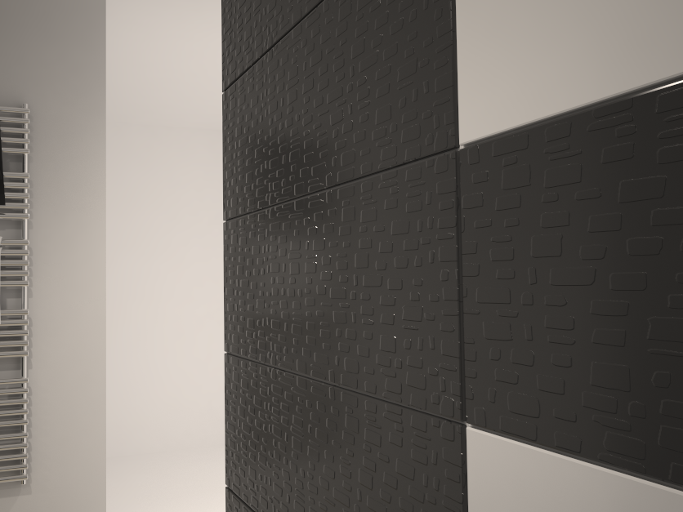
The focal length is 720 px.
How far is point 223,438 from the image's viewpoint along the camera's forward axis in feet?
18.9

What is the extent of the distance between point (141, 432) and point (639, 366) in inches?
213

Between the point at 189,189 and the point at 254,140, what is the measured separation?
14.8 feet

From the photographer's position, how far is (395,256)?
0.86 metres

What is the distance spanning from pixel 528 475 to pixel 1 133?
2.31 metres

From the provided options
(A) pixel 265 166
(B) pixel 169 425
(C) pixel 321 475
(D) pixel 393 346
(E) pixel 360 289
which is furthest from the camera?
(B) pixel 169 425

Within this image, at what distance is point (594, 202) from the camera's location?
57 centimetres

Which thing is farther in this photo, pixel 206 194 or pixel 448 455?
pixel 206 194

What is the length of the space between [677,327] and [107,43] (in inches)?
146

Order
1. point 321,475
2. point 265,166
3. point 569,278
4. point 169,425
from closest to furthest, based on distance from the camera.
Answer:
point 569,278 < point 321,475 < point 265,166 < point 169,425

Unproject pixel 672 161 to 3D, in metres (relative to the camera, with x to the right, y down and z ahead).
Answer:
(0.23, -0.07, 0.50)

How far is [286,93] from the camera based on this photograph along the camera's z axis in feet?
3.93

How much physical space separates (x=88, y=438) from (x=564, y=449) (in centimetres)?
225

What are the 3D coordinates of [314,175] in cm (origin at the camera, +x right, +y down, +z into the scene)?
(-4, -12, 109)

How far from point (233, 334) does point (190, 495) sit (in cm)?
327

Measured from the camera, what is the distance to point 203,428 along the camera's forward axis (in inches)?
224

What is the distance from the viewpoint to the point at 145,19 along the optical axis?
11.1ft

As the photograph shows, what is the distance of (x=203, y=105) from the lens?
5.05 meters

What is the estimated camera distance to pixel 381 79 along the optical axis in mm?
894

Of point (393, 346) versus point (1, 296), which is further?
point (1, 296)

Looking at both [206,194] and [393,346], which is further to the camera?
[206,194]

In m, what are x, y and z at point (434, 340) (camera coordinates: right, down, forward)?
(0.10, 0.09, 0.78)

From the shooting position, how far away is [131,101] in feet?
16.0
